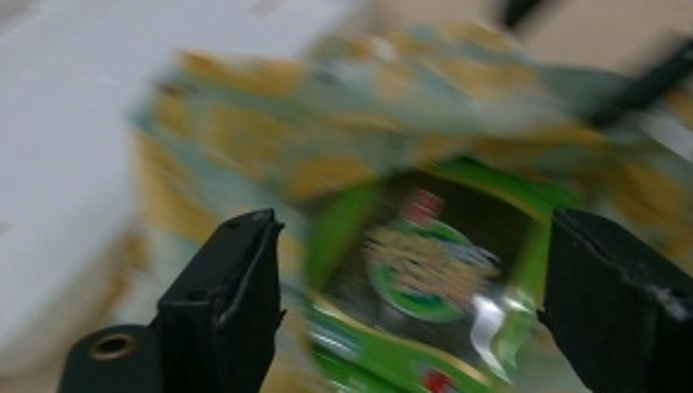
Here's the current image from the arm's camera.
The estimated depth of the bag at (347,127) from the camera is two hundred three millimetres.
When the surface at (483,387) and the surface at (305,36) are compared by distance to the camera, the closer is the surface at (483,387).
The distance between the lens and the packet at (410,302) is two hundred twenty millimetres.
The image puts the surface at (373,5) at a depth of three hundred thirty-seven millimetres.
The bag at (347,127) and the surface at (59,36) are two hundred thirty-four millimetres apart.
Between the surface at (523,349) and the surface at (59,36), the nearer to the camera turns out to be the surface at (523,349).
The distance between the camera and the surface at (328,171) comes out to two hundred twenty millimetres.
